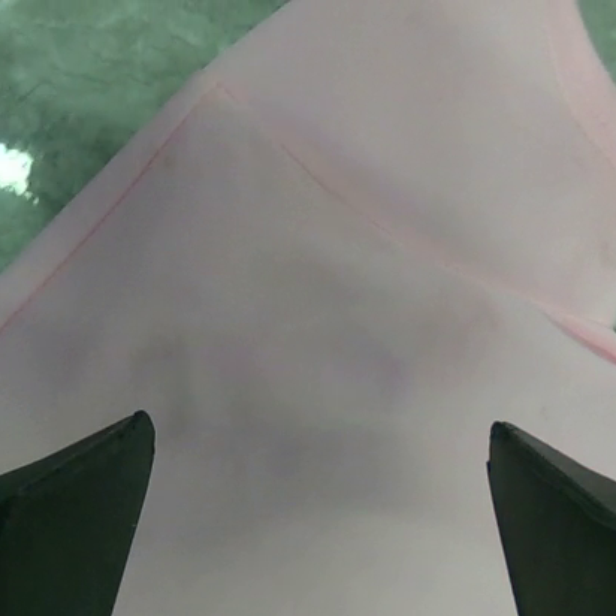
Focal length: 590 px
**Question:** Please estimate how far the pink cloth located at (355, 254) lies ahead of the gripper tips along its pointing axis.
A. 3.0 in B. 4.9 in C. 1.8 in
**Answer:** A

